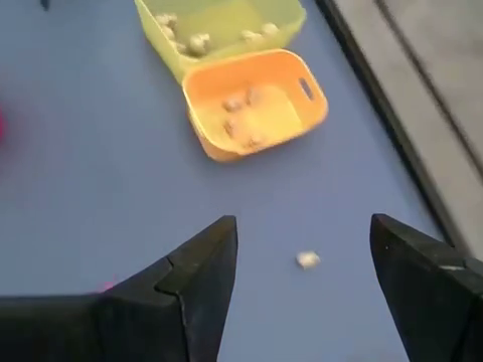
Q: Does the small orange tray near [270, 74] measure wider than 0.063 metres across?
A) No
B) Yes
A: B
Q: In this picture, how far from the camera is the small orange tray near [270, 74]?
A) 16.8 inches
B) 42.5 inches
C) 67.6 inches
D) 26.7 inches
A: A
